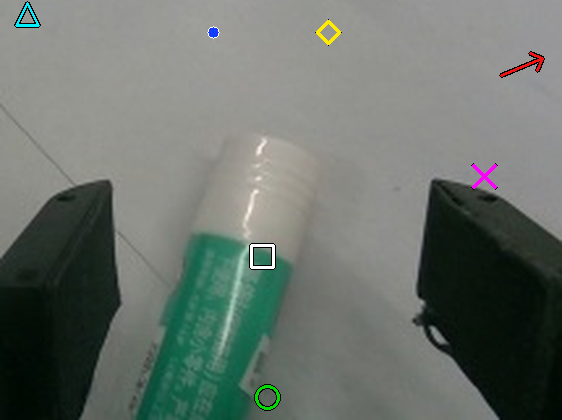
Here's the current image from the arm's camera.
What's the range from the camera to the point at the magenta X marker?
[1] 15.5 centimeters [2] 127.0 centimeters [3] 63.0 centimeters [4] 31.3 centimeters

1

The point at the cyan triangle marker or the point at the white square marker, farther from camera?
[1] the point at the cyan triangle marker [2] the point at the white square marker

1

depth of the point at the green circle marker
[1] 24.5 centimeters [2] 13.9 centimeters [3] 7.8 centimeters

2

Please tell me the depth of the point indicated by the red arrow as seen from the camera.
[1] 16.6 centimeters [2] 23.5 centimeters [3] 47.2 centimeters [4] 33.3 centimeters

1

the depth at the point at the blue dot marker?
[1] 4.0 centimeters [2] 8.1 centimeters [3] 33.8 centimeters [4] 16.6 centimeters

4

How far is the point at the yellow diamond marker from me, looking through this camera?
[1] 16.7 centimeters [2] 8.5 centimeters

1

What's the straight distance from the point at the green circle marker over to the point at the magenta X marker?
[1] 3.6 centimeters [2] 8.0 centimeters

2

